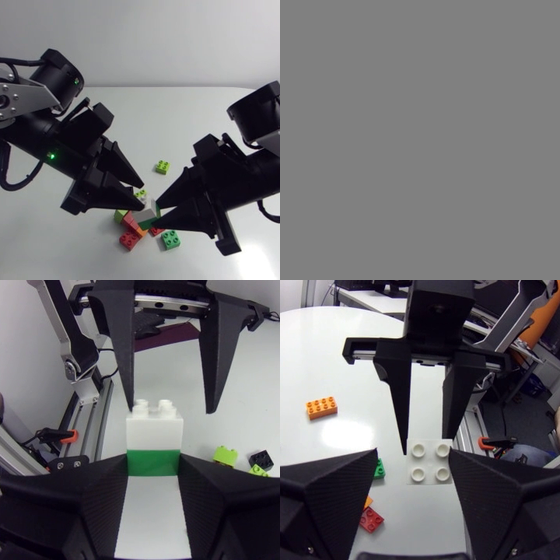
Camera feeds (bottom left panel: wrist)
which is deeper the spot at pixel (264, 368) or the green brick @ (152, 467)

The spot at pixel (264, 368) is the more distant one.

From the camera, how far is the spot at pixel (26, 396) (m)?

It's 1.265 metres away.

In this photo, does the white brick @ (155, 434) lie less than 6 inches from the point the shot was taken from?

yes

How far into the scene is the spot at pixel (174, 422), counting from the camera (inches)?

Around 4.1 inches.

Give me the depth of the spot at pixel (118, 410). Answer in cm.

The depth is 43.3 centimetres.

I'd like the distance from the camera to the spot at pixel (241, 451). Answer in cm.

The spot at pixel (241, 451) sits about 26.8 centimetres away.

